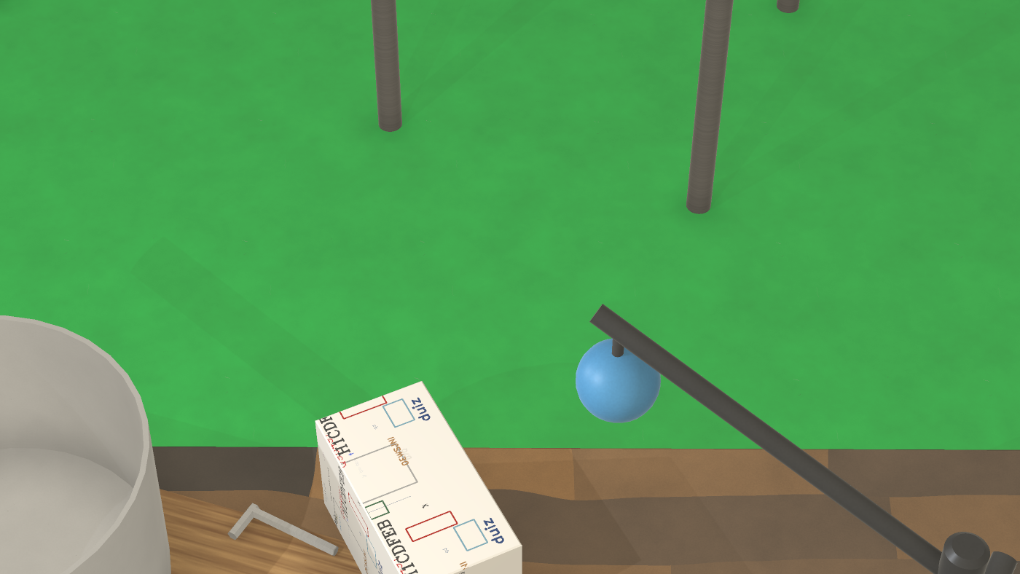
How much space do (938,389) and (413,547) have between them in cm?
113.2

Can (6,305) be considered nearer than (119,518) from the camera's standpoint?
No

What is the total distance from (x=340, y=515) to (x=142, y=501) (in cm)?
13.3

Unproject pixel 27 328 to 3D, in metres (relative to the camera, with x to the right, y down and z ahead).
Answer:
(-0.267, 0.023, 1.081)

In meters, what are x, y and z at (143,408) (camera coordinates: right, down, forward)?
(-0.194, 0.064, 1.036)

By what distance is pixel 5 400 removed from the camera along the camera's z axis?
1.128 m

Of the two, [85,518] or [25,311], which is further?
[25,311]

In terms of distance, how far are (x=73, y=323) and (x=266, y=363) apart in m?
0.218

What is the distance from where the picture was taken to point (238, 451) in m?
1.163

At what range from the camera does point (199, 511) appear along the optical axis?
1132 millimetres

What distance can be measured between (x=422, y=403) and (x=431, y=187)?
1.167 meters

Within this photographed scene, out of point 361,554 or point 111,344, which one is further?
point 111,344

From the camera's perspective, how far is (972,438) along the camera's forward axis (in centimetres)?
199.4

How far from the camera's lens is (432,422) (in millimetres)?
1077

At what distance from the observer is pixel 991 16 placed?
2.449 meters

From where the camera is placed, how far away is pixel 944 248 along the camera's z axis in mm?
2176

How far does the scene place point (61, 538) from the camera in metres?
1.114
